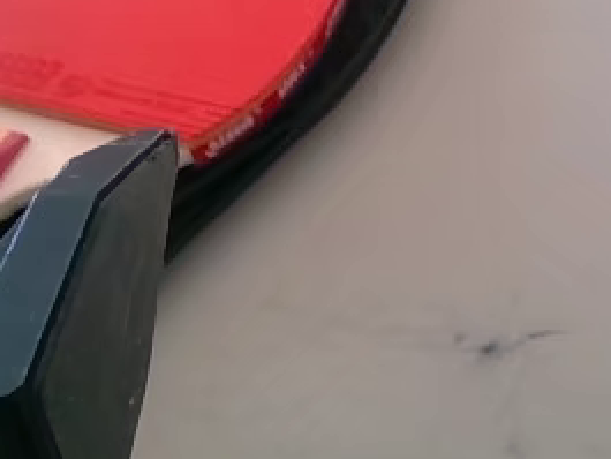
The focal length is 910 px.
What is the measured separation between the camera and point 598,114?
22.5cm

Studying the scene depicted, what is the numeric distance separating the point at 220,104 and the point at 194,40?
2.6 centimetres

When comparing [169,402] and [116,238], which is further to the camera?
[169,402]

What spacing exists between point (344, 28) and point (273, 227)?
6.4 cm

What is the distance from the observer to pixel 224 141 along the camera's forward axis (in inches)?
9.11

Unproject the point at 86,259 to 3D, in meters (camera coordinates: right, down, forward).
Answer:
(-0.021, 0.003, 0.091)

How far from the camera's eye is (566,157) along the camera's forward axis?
0.721ft

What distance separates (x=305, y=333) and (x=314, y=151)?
0.050m

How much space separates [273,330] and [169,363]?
0.024 metres

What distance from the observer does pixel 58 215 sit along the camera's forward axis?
0.315 feet

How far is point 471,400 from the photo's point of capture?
0.631 ft

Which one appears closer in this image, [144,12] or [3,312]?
[3,312]

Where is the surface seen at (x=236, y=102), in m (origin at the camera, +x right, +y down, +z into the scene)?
(-0.017, -0.033, 0.231)

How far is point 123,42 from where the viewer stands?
0.249 metres

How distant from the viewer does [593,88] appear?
9.01 inches

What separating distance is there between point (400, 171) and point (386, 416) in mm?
62

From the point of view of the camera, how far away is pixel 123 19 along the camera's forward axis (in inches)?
10.00

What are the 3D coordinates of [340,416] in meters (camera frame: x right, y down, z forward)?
(0.008, 0.038, 0.195)

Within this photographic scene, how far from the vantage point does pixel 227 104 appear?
0.231 meters

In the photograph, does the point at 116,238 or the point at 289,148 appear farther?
the point at 289,148

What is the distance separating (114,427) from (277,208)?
0.425 feet
